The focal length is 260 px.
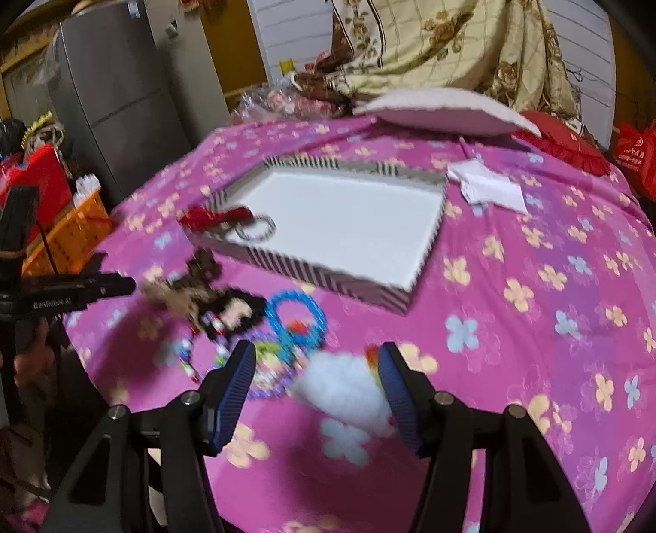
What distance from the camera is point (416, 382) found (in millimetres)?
84

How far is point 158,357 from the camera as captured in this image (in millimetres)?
231

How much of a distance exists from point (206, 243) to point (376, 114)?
0.46 meters

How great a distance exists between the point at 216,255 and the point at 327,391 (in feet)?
0.83

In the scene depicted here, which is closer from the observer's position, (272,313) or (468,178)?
(272,313)

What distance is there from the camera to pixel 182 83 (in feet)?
4.14

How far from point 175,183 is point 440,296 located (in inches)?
26.72

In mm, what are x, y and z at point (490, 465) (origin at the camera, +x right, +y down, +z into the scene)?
(53, 61, 53)

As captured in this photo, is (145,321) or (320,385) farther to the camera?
(145,321)

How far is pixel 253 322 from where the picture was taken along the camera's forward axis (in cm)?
24.1

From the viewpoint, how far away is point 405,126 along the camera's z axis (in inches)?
23.68

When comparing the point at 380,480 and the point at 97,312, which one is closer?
the point at 380,480

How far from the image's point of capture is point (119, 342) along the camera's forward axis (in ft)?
0.82

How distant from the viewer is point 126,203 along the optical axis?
0.60 m

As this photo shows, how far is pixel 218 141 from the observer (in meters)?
0.73

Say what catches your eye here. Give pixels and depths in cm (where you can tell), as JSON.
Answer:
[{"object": "silver bracelet", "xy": [257, 229]}, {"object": "flowered pink cloth", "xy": [541, 307]}, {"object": "black scrunchie", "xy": [236, 309], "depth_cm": 26.6}, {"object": "blue bead bracelet", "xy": [296, 318]}, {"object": "striped tray", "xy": [326, 275], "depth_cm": 24.3}, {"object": "red bow", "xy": [212, 217], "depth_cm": 33.7}]

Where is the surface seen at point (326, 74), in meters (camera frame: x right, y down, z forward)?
(0.008, -0.794, 0.876)

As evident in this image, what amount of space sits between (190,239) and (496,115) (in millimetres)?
630
